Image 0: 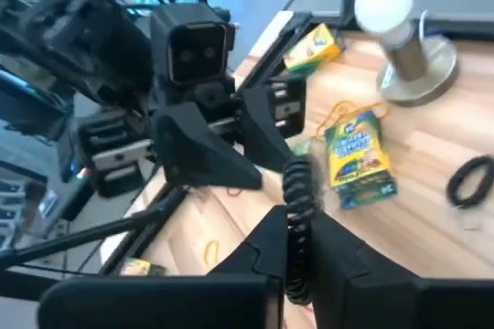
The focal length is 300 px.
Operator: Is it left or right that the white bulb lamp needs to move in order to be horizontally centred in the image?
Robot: left
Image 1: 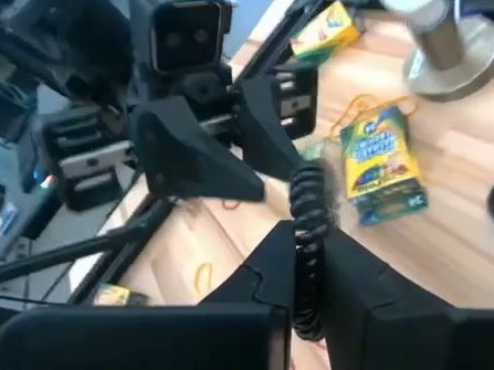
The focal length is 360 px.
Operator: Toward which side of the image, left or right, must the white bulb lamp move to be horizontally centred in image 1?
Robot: left
